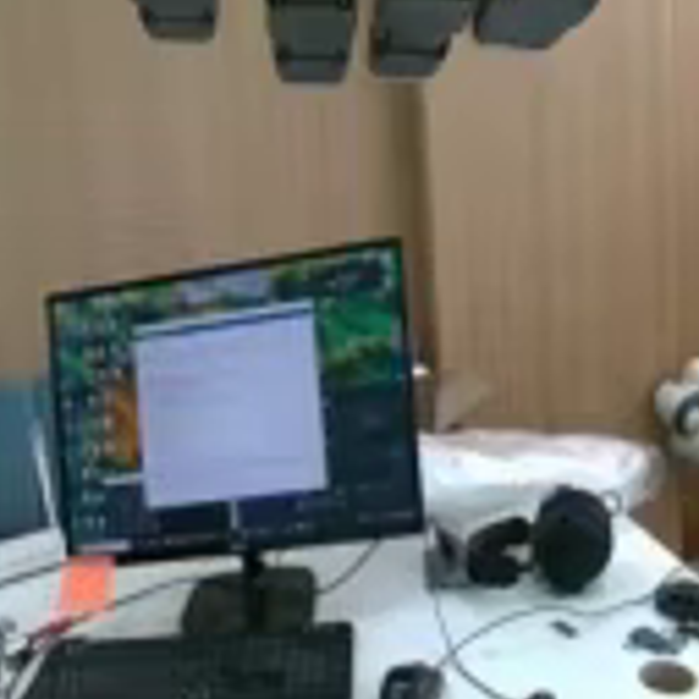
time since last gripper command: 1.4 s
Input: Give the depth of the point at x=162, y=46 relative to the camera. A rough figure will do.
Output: 2.6 m
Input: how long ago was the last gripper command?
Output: The last gripper command was 1.4 s ago.
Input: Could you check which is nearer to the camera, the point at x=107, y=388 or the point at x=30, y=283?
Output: the point at x=107, y=388
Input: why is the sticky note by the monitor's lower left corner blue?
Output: It isn't blue, the note there is orange-pink.
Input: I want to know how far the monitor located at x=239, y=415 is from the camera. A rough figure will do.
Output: 1.1 m
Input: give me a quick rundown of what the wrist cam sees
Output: A white desk with a monitor showing a pale window over a colorful wallpaper, with a black keyboard in front of it. To the right are black headphones, some cables and a few small dark items, with a clear or white plastic-looking bag behind. The background is tan, wood-look paneling, and dark gripper parts hang in at the top edge.
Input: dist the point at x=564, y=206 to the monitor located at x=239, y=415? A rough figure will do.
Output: 1.9 m
